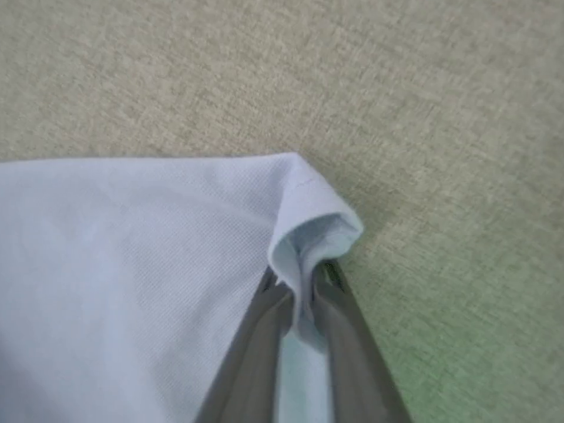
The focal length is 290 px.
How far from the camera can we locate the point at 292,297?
2.96 inches

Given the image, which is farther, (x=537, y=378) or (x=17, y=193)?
(x=17, y=193)

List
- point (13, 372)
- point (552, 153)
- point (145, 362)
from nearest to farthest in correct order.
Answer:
point (552, 153), point (145, 362), point (13, 372)

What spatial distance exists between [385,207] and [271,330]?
0.051m

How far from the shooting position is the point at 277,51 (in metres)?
0.092

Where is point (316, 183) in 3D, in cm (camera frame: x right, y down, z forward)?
(1.0, -0.8, 8.1)

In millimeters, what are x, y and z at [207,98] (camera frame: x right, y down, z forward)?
(-25, -38, 99)

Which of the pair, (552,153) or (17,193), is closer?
(552,153)

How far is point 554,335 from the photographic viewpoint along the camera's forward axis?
0.264 ft

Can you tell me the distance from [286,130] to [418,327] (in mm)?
77

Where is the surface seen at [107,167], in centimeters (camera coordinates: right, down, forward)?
(-6.2, -1.6, 10.7)

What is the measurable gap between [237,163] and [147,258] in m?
0.046

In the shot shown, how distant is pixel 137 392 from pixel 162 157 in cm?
8.9

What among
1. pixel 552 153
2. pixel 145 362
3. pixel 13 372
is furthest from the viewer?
pixel 13 372

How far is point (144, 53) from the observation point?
103mm

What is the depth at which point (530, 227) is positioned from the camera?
0.080 m

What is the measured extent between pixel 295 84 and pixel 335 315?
0.229 ft

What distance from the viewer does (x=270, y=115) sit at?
3.73 inches

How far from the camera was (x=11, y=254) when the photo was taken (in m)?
0.123

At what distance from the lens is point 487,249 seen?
0.273 feet

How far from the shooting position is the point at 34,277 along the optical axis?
0.397 feet

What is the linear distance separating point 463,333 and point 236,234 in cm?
7.9
